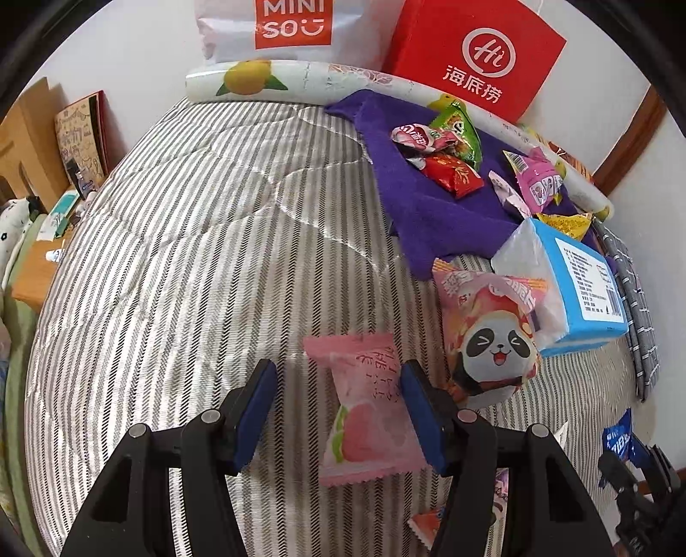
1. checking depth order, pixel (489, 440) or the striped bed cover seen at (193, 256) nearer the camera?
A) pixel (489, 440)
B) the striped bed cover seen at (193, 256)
A) pixel (489, 440)
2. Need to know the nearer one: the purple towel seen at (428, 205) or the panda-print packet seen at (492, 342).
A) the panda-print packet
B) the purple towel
A) the panda-print packet
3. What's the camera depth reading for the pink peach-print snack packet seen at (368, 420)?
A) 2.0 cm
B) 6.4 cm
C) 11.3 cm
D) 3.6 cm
C) 11.3 cm
